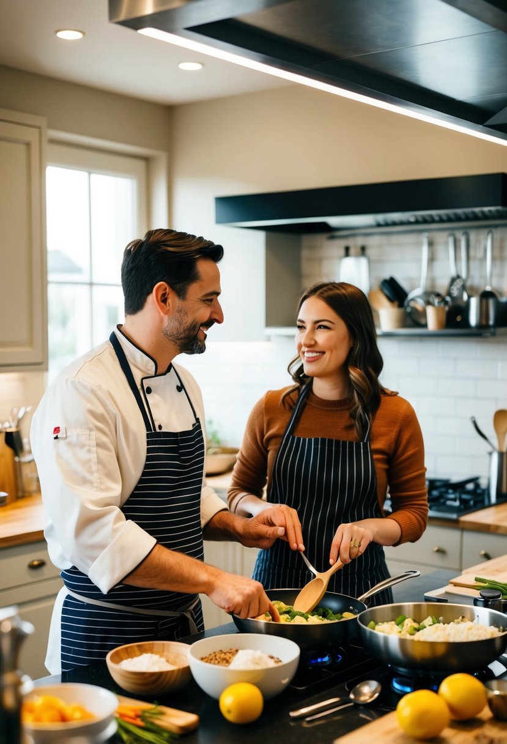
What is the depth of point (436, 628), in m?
1.725
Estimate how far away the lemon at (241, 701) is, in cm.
152.3
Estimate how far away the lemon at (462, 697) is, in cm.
153.0
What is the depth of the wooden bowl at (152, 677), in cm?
164.5
